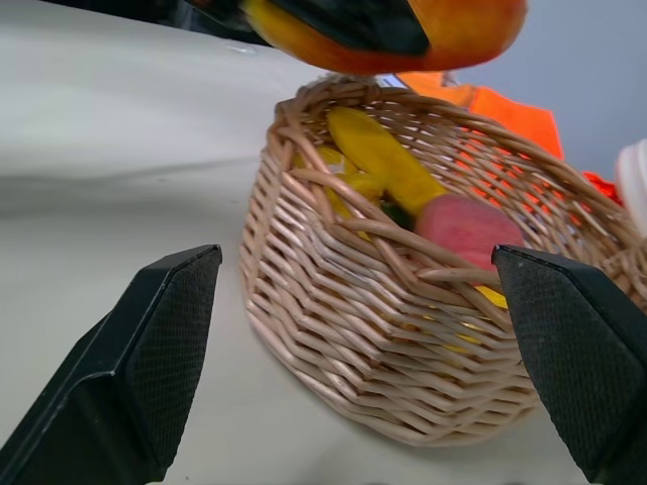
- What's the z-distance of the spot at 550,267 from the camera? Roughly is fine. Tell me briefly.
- Relative to the camera, the spot at 550,267 sits at a depth of 8 cm.
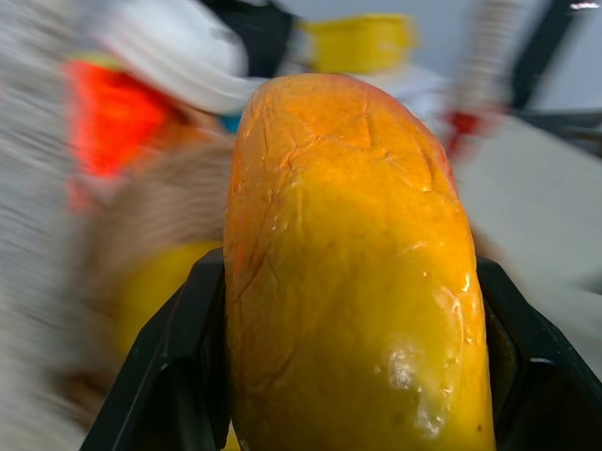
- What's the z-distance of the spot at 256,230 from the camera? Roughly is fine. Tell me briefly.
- Relative to the camera, the spot at 256,230 sits at a depth of 6 cm.
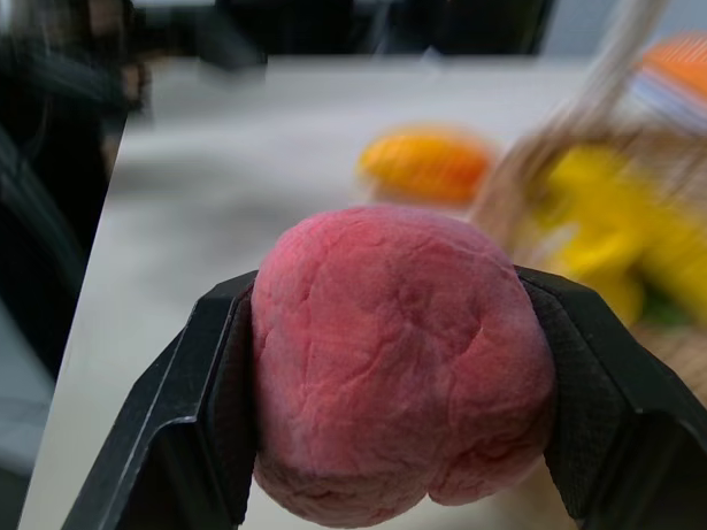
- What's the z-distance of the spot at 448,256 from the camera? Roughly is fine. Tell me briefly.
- Relative to the camera, the spot at 448,256 sits at a depth of 7 cm.
